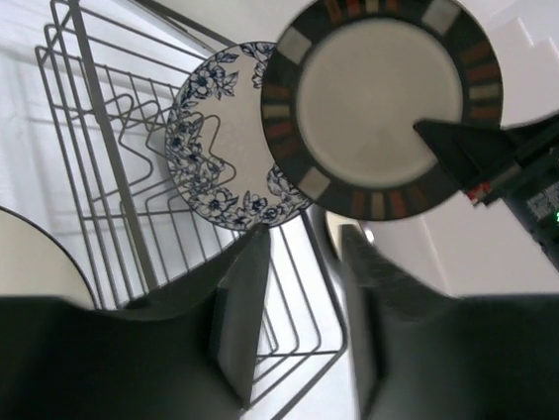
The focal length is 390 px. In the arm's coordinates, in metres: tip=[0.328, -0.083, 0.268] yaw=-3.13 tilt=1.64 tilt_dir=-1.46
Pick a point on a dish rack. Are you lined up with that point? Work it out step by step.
Dish rack: pixel (114, 67)
Spot straight below the gripper: left of the image
Gap right in the image ≈ -0.047 m (measured parallel to the ground, though from here the point appears right of the landing spot)
Gap up in the image ≈ 0.333 m
Image right, in the arm's axes = (cos(yaw), sin(yaw)) = (cos(-3.13), sin(-3.13)) = (-1.000, -0.012)
Image up, in the arm's axes = (-sin(yaw), cos(yaw)) = (0.012, -1.000)
Move = gap right × image right + gap up × image up = -0.047 × (-1.000, -0.012) + 0.333 × (0.012, -1.000) = (0.051, -0.332) m
Goal = tip + move = (0.328, -0.083) + (0.051, -0.332) = (0.379, -0.415) m
Distance to move = √(0.051² + (-0.332)²) = 0.336 m
Lined up (within 0.02 m)? 0.336 ≥ 0.02, so no
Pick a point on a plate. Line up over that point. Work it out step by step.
Plate: pixel (385, 53)
Spot straight below the gripper: left of the image
Gap right in the image ≈ 0.080 m
Gap up in the image ≈ 0.253 m
Image right, in the arm's axes = (cos(yaw), sin(yaw)) = (cos(-3.13), sin(-3.13)) = (-1.000, -0.012)
Image up, in the arm's axes = (-sin(yaw), cos(yaw)) = (0.012, -1.000)
Move = gap right × image right + gap up × image up = 0.080 × (-1.000, -0.012) + 0.253 × (0.012, -1.000) = (-0.077, -0.254) m
Goal = tip + move = (0.328, -0.083) + (-0.077, -0.254) = (0.251, -0.337) m
Distance to move = √((-0.077)² + (-0.254)²) = 0.265 m
Lined up to begin with (within 0.02 m)? 0.265 ≥ 0.02, so no
